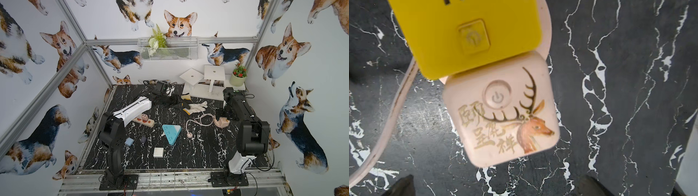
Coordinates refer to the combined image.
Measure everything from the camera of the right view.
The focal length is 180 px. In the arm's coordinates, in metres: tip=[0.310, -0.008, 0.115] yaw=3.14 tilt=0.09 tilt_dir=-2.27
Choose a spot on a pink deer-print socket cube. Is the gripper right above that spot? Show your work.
Pink deer-print socket cube: at (501, 111)
Going straight down, the gripper lands at: (498, 162)
Offset right in the picture: about 0.002 m
Offset up in the picture: about 0.033 m
Picture right, in the arm's axes = (cos(yaw), sin(yaw)) = (cos(3.14), sin(3.14)) = (-1.000, 0.002)
Picture up, in the arm's axes = (-sin(yaw), cos(yaw)) = (-0.002, -1.000)
Move = offset right * picture right + offset up * picture up = 0.002 * (-1.000, 0.002) + 0.033 * (-0.002, -1.000) = (-0.002, -0.033) m
Target = tip + move = (0.310, -0.008) + (-0.002, -0.033) = (0.308, -0.041) m
Length of the move = sqrt((-0.002)^2 + (-0.033)^2) = 0.033 m
Lined up (within 0.02 m)? 0.033 >= 0.02, so no
